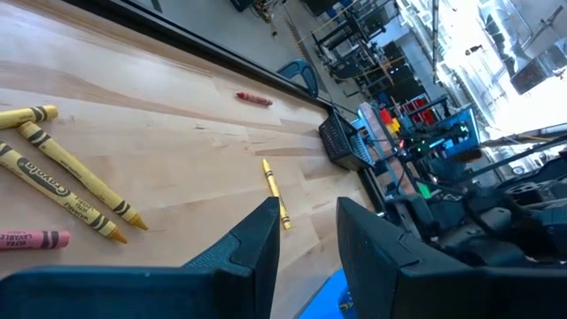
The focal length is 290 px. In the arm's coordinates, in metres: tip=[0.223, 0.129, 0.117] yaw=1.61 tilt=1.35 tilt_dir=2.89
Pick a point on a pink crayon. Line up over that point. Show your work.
Pink crayon: pixel (16, 239)
Where the gripper would land: (118, 306)
Gap right in the image ≈ -0.062 m
Gap up in the image ≈ 0.008 m
Image right, in the arm's axes = (cos(yaw), sin(yaw)) = (cos(1.61), sin(1.61)) = (-0.039, 0.999)
Image up, in the arm's axes = (-sin(yaw), cos(yaw)) = (-0.999, -0.039)
Move = gap right × image right + gap up × image up = -0.062 × (-0.039, 0.999) + 0.008 × (-0.999, -0.039) = (-0.006, -0.062) m
Target = tip + move = (0.223, 0.129) + (-0.006, -0.062) = (0.217, 0.067) m
Distance to move = √((-0.006)² + (-0.062)²) = 0.062 m
Already lined up (within 0.02 m)? 0.062 ≥ 0.02, so no
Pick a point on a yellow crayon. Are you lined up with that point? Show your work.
Yellow crayon: pixel (32, 132)
Where the gripper would land: (118, 306)
Gap right in the image ≈ -0.091 m
Gap up in the image ≈ 0.065 m
Image right, in the arm's axes = (cos(yaw), sin(yaw)) = (cos(1.61), sin(1.61)) = (-0.039, 0.999)
Image up, in the arm's axes = (-sin(yaw), cos(yaw)) = (-0.999, -0.039)
Move = gap right × image right + gap up × image up = -0.091 × (-0.039, 0.999) + 0.065 × (-0.999, -0.039) = (-0.061, -0.093) m
Target = tip + move = (0.223, 0.129) + (-0.061, -0.093) = (0.162, 0.036) m
Distance to move = √((-0.061)² + (-0.093)²) = 0.111 m
Lined up (within 0.02 m)? 0.111 ≥ 0.02, so no
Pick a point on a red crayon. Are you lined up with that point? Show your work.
Red crayon: pixel (243, 96)
Where the gripper would land: (118, 306)
Gap right in the image ≈ 0.042 m
Gap up in the image ≈ 0.303 m
Image right, in the arm's axes = (cos(yaw), sin(yaw)) = (cos(1.61), sin(1.61)) = (-0.039, 0.999)
Image up, in the arm's axes = (-sin(yaw), cos(yaw)) = (-0.999, -0.039)
Move = gap right × image right + gap up × image up = 0.042 × (-0.039, 0.999) + 0.303 × (-0.999, -0.039) = (-0.304, 0.030) m
Target = tip + move = (0.223, 0.129) + (-0.304, 0.030) = (-0.081, 0.159) m
Distance to move = √((-0.304)² + 0.030²) = 0.305 m
Lined up (within 0.02 m)? 0.305 ≥ 0.02, so no
